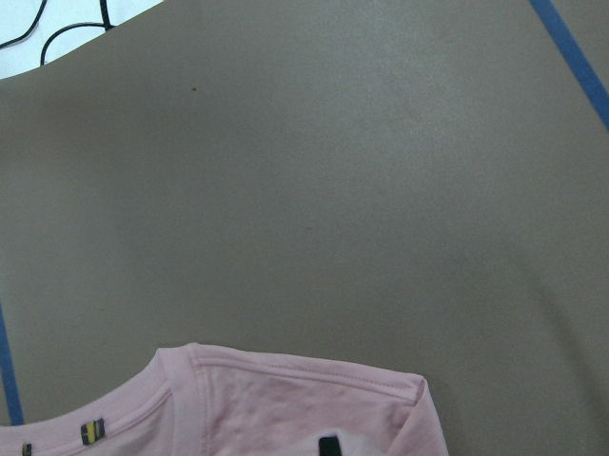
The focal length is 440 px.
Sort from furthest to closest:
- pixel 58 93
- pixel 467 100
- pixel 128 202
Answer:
pixel 58 93
pixel 128 202
pixel 467 100

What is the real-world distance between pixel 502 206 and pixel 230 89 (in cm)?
18.7

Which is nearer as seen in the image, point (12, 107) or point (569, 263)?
point (569, 263)

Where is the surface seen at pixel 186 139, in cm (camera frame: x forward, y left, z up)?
(29.7, 8.0, 5.9)

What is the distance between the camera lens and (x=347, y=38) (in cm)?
28.4

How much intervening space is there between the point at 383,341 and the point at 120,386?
166mm

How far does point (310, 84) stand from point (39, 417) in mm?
278

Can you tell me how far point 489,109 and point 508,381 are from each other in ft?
0.494

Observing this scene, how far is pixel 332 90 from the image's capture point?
28.0 cm

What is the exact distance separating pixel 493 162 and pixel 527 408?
0.430 feet

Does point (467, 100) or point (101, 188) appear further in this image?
point (101, 188)

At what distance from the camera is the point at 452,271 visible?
0.243 metres

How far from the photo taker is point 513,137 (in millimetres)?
249

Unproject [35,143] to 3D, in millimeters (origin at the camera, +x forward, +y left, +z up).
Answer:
(325, 200, 61)

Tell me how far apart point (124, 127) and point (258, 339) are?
177mm

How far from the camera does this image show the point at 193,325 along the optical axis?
271 millimetres

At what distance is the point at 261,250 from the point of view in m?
0.270

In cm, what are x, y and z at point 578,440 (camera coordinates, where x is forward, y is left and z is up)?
(21.5, -13.4, -10.5)

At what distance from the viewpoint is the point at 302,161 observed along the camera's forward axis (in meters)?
0.276

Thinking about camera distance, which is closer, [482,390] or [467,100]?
[482,390]

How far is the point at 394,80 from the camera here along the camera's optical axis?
271 mm

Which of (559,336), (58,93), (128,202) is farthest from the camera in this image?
(58,93)

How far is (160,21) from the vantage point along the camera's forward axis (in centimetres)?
32.0
